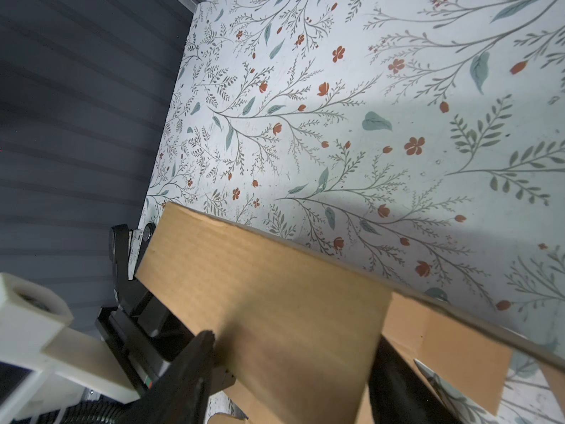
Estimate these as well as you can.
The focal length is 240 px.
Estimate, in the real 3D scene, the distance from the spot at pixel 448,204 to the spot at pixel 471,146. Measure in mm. 46
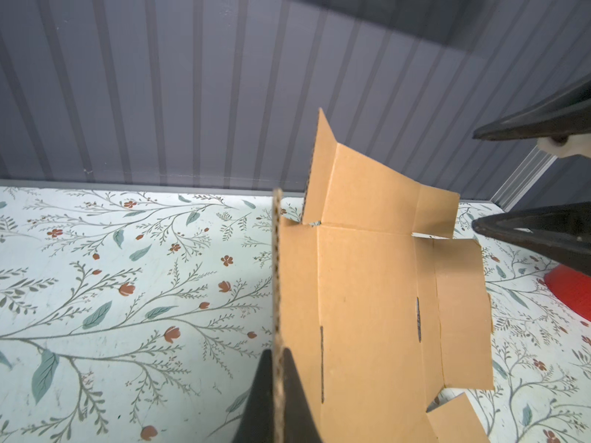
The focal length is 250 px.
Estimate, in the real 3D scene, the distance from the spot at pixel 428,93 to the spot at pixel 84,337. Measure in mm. 611
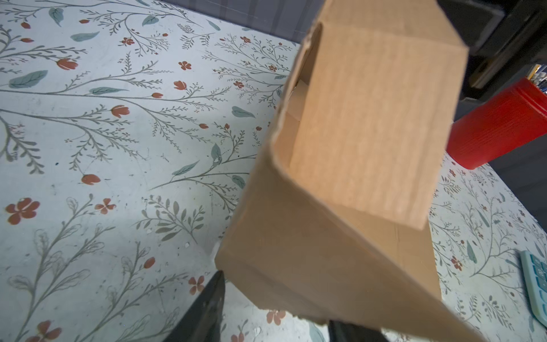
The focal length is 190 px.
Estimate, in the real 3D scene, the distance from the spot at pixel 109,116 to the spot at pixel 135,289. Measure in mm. 153
